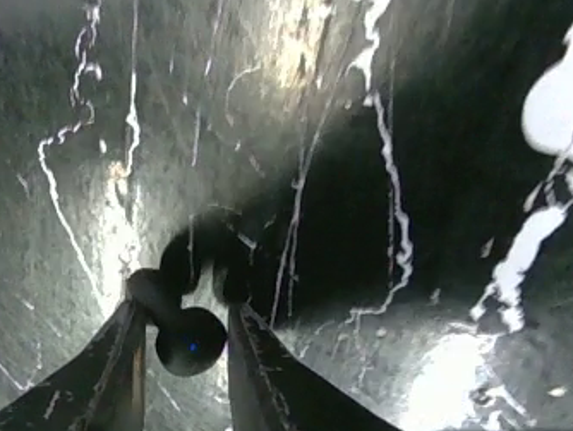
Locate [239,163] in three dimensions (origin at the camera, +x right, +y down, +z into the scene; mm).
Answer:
(-9, -10, 128)

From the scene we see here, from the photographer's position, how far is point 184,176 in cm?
13.6

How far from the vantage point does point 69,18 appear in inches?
5.00

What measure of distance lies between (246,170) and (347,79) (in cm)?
2.8

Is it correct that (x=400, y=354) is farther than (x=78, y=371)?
Yes

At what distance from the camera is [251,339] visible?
0.117 metres

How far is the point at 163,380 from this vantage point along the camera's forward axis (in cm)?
17.8

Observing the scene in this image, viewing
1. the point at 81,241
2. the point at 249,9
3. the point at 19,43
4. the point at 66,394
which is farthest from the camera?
the point at 81,241

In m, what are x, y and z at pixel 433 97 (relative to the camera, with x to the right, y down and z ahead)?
(0.022, -0.018, 0.106)

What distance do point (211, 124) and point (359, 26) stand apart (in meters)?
0.035

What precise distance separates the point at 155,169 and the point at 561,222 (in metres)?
0.076

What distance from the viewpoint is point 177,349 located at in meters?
0.144

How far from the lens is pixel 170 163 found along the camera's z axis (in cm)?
13.6

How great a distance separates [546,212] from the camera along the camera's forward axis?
108 mm

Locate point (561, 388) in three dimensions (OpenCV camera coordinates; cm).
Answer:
(4.8, 3.0, 12.4)

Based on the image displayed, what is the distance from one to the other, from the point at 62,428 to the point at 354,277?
69mm

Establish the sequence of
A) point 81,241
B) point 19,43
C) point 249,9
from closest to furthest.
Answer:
point 249,9 → point 19,43 → point 81,241

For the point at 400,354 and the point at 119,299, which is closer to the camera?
the point at 400,354

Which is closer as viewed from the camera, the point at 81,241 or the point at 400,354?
the point at 400,354

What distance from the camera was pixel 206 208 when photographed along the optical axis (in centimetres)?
13.8

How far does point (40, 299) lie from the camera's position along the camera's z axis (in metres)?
0.185

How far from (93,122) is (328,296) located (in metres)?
0.061

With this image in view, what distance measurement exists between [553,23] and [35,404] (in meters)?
0.084
